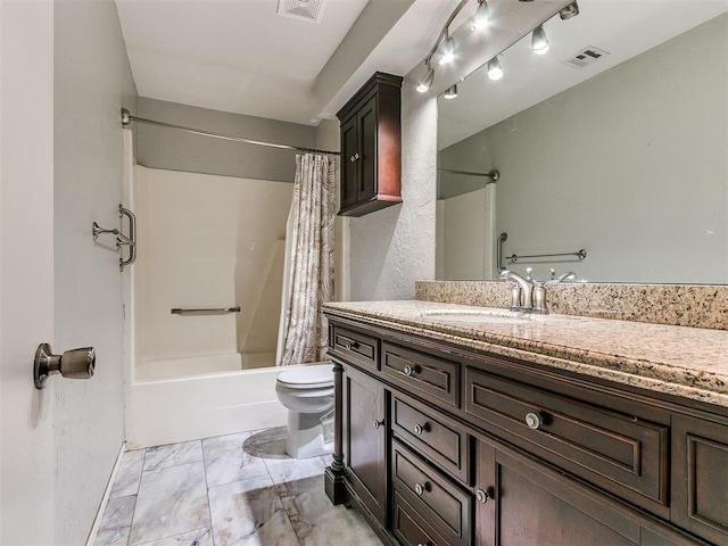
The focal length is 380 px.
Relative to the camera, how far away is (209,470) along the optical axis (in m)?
2.02

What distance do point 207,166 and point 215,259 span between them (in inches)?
31.9

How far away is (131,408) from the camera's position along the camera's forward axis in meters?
2.25

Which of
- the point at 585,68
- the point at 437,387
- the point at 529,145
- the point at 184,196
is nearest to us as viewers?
the point at 437,387

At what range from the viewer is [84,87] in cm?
145

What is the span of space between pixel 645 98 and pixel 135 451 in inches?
115

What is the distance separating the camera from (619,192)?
1188 mm

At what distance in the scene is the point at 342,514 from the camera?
1.66 m

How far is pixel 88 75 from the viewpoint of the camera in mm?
1503

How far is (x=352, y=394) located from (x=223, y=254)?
87.5 inches

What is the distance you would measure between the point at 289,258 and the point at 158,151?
1.48 m

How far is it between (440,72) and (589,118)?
36.5 inches

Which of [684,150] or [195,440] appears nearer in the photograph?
[684,150]

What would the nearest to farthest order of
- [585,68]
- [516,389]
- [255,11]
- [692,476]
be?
[692,476], [516,389], [585,68], [255,11]

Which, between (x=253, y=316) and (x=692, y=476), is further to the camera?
(x=253, y=316)

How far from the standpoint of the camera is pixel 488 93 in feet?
5.67

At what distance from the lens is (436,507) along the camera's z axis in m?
1.07

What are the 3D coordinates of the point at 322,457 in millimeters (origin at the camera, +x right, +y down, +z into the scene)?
(-242, 1077, 2195)

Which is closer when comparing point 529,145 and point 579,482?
point 579,482

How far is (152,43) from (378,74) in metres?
1.46

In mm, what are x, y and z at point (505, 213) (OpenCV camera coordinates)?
(618, -260, 1643)

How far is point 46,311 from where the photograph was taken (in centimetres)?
61

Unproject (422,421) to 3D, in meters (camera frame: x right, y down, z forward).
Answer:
(0.17, 0.44, 1.12)
